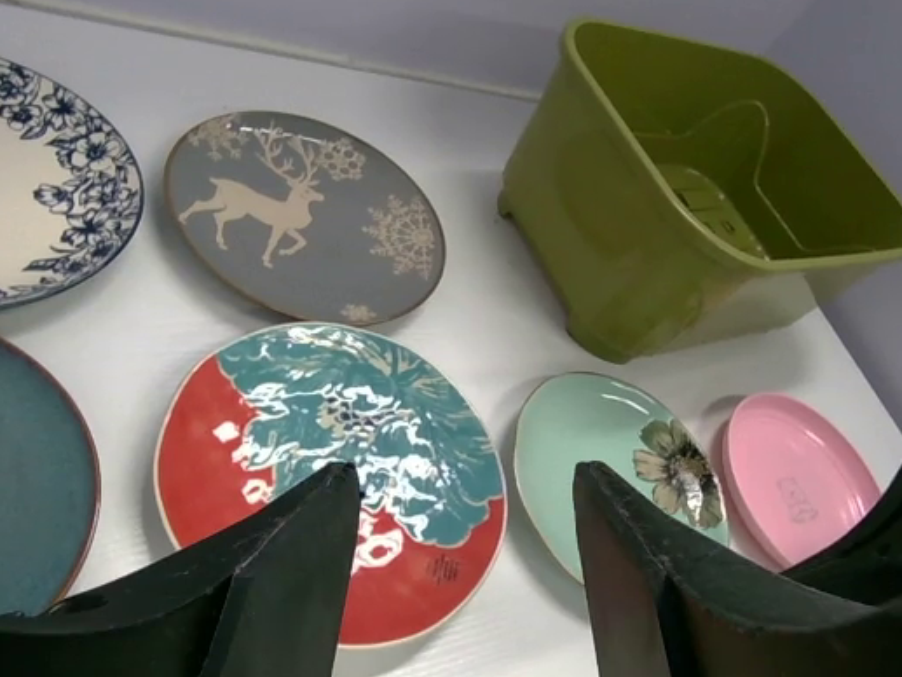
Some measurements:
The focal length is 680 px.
Horizontal move in the image needed to bring the grey plate at (288, 205) to the blue-white floral plate at (34, 178): left.
The olive plastic bin at (649, 210) sits, compared with the grey plate at (288, 205), to the right in the photo.
